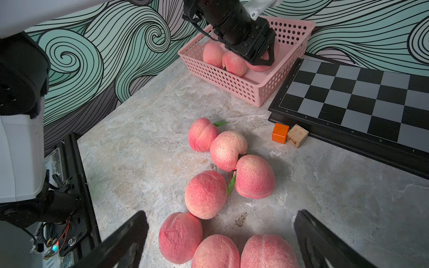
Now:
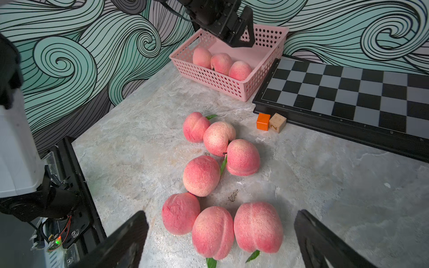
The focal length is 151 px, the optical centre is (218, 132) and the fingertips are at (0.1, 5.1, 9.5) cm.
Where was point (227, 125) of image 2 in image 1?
[238, 137]
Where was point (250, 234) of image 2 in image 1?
out of view
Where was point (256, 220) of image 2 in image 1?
[269, 266]
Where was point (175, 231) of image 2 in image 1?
[172, 261]
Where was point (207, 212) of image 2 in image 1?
[210, 245]
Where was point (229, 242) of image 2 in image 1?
out of view
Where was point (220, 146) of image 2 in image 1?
[229, 161]
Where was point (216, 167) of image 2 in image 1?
[223, 187]
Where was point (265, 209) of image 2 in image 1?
[280, 251]
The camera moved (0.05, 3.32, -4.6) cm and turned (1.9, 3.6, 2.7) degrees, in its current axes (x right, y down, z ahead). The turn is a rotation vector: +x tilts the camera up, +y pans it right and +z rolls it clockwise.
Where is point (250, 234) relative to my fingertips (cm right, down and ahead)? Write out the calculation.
In image 1: out of view, so can't triangulate
Estimated depth ≈ 23.0 cm
Right of the camera ≈ 4.9 cm
Down from the camera ≈ 14.6 cm
From the fingertips = (right, down, depth) - fingertips = (4.9, 14.6, 23.0) - (0.1, 5.1, 9.5) = (4.8, 9.5, 13.5) cm
Would closing now pinch that exact spot? no
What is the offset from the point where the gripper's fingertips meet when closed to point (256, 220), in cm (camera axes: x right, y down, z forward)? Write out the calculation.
In image 1: (269, 266)
Lens distortion: small
Corrected for the turn = (269, 266) rotated by (-1.9, -3.6, -2.7) degrees = (266, 270)
Parallax in y = 270 - 220 = 50 px
Pixels from centre = 270 - 132 = 138 px
Depth = (focal length · move down - pixels from centre · move ahead) / parallax = (151 · 3.32 - 138 · (-4.6)) / 50 = (501.32 - (-634.8)) / 50 = 1136.12 / 50 = 22.7 cm
Right of the camera ≈ 5.7 cm
Down from the camera ≈ 12.3 cm
From the fingertips = (right, down, depth) - fingertips = (5.7, 12.3, 22.7) - (0.1, 5.1, 9.5) = (5.6, 7.2, 13.2) cm
Would closing now pinch that exact spot? no
